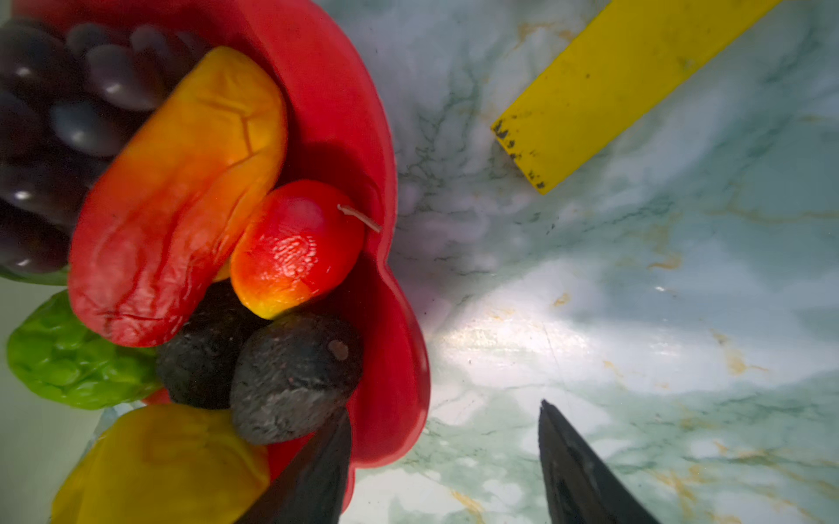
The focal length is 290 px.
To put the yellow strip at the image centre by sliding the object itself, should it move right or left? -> left
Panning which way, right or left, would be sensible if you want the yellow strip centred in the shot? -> right
